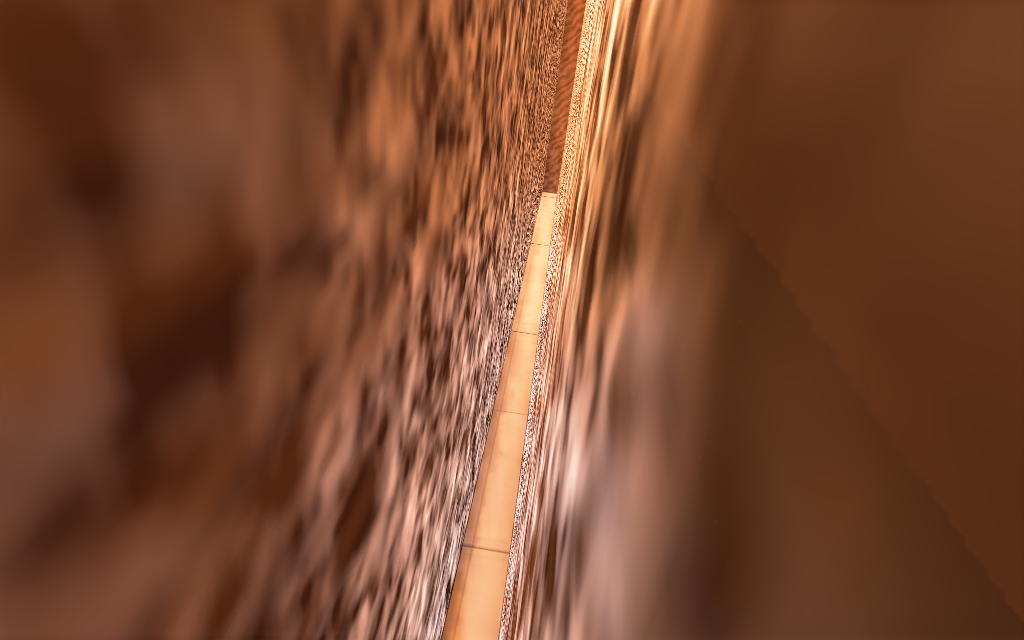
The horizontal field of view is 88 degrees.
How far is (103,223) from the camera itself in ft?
0.32

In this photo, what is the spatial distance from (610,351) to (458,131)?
0.34 m

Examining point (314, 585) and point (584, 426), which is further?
point (314, 585)

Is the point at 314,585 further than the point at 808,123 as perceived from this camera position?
Yes

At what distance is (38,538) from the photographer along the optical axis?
9.5 centimetres

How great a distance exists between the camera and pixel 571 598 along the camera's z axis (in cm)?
12.7

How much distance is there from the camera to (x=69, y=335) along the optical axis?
95 mm

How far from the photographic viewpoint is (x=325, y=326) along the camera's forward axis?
0.691 feet

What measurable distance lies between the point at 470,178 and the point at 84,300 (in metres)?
0.44

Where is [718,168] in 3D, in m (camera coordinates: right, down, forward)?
(0.024, -0.017, 0.061)

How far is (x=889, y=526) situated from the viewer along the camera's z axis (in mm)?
25

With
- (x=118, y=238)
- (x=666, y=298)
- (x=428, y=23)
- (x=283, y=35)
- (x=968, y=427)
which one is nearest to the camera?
(x=968, y=427)

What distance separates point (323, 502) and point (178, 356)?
5.29 inches

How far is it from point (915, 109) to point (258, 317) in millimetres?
163

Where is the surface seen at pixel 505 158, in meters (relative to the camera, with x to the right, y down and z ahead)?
(-0.010, -0.247, 0.815)

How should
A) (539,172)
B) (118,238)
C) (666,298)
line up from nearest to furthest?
(666,298) → (118,238) → (539,172)

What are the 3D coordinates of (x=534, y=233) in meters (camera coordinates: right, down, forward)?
(0.118, -0.455, 2.800)

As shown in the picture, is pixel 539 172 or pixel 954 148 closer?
pixel 954 148

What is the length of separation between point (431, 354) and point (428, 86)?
0.700ft

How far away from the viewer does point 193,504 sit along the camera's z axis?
5.51 inches

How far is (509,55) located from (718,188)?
694 mm

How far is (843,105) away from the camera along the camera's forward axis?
0.04 m

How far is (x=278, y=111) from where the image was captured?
153mm
